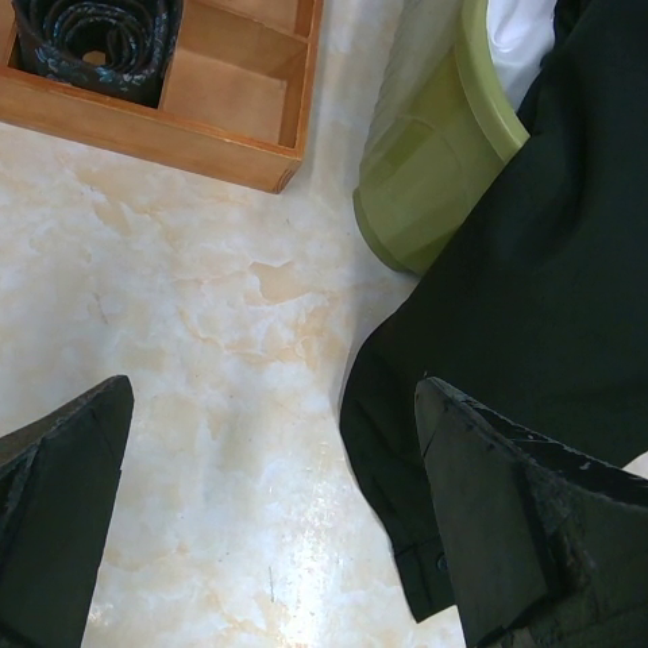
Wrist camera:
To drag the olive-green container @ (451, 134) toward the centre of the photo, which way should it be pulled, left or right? left
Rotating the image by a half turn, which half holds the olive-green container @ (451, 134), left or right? left
